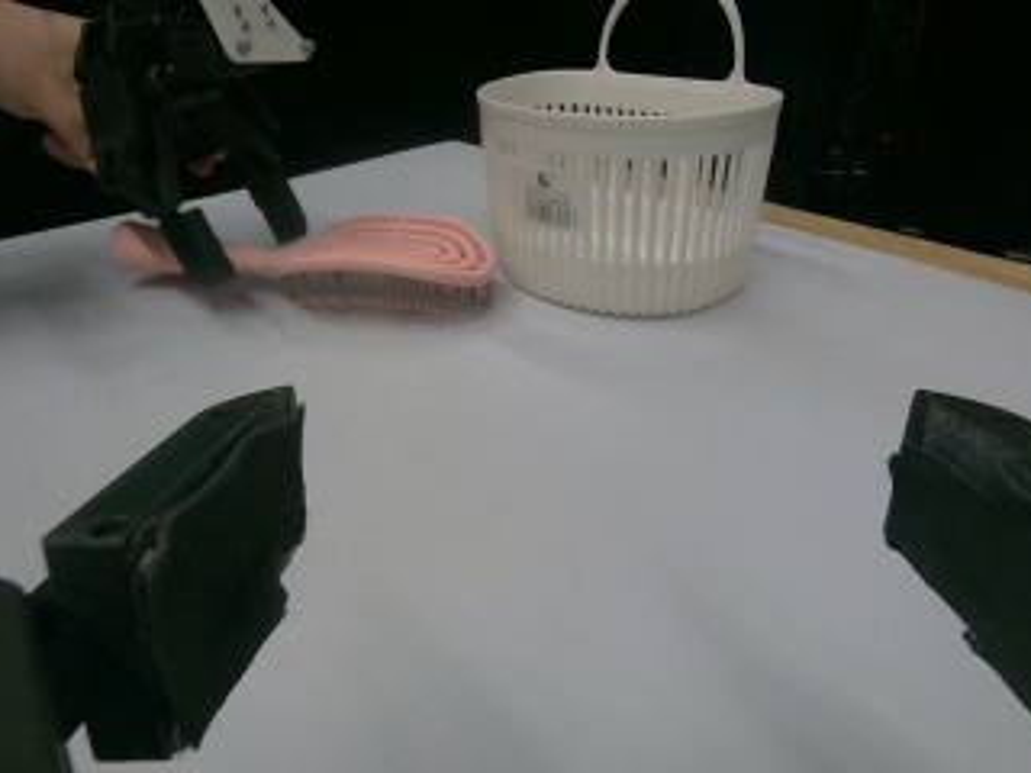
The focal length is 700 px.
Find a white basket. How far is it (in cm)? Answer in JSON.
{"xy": [626, 152], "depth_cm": 31.2}
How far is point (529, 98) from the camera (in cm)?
41.9
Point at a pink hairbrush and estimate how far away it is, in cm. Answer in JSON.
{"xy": [394, 262], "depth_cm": 36.1}
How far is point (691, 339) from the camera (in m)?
0.344
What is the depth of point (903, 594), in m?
0.206
